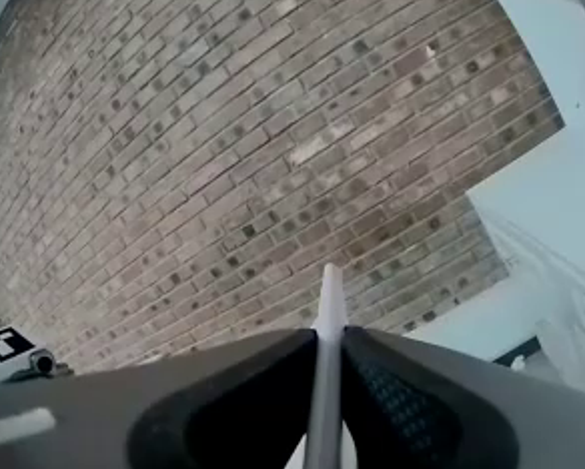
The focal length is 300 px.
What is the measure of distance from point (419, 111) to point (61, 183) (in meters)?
1.44

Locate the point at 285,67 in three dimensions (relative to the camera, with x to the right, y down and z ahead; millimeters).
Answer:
(-31, -501, 830)

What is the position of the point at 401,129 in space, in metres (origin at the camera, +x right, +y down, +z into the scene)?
(0.322, -0.310, 0.822)

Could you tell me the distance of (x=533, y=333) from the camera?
2.965ft

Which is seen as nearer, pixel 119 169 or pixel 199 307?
pixel 119 169

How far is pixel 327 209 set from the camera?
95.4 cm

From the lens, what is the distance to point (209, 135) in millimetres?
950

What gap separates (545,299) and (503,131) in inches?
20.98

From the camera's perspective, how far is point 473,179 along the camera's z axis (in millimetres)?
823

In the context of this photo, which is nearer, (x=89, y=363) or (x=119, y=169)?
(x=119, y=169)

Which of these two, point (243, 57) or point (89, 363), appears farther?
point (89, 363)

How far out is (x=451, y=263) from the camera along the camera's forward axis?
93.0 cm

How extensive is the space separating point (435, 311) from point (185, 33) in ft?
4.22

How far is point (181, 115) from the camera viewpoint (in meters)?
0.95

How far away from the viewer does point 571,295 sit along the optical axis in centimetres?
35.8

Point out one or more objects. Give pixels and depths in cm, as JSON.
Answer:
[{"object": "brick wall", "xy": [235, 85], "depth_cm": 87.9}]

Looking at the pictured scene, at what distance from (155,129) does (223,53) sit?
0.35m

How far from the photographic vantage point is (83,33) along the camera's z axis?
36.41 inches
